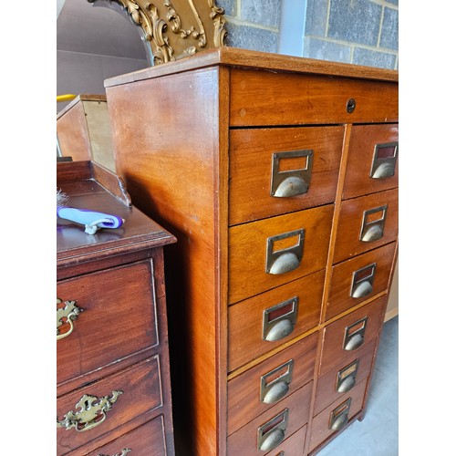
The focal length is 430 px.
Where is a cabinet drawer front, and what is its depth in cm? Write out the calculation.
Position in the image: (306, 98)
Opposite edges: (230, 97), (396, 102)
Span in pixels = sqrt((396 - 230)^2 + (102 - 97)^2) = 166 px
Real span ≈ 46.0 cm
Distance = focal length * real span / span in pixels = 430 * 46.0 / 166 = 119.2 cm
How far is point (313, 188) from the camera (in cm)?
132.5
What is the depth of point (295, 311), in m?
1.501
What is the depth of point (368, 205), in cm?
156.3
